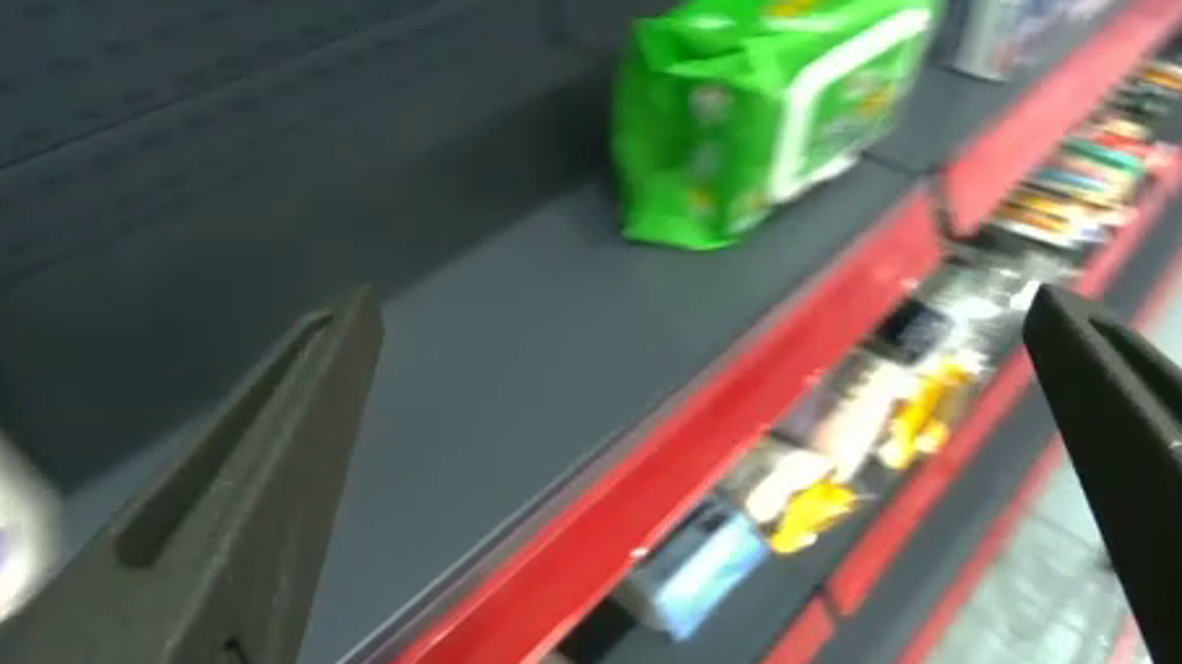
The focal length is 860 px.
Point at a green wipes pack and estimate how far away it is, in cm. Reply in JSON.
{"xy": [769, 74], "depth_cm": 36.2}
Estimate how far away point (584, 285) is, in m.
0.404
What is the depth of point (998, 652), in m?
1.240
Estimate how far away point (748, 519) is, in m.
0.764
